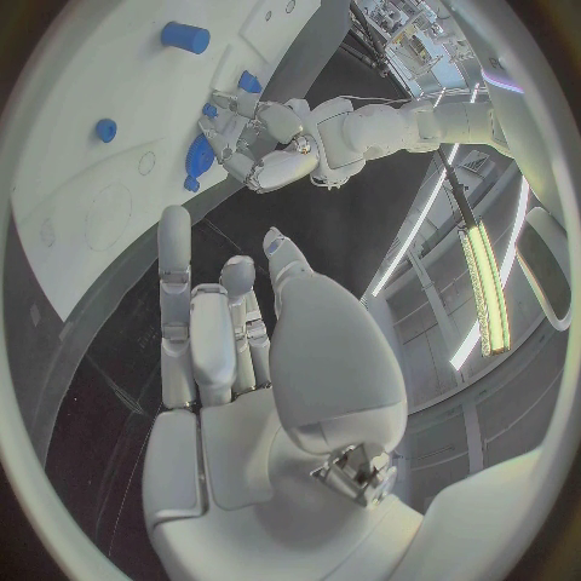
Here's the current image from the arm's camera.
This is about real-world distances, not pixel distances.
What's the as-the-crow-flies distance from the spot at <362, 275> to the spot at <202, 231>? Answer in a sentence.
A straight line from the spot at <362, 275> to the spot at <202, 231> would be 117.3 centimeters long.
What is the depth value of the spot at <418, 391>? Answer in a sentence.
Along the camera's viewing axis, the spot at <418, 391> is 171.0 centimeters out.
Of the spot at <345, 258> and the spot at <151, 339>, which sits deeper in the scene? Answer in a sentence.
Between the spot at <345, 258> and the spot at <151, 339>, the object deeper in the scene is the spot at <345, 258>.
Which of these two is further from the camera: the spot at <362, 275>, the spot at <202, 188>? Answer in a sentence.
Seen from the camera, of the spot at <362, 275> and the spot at <202, 188> the further one is the spot at <362, 275>.
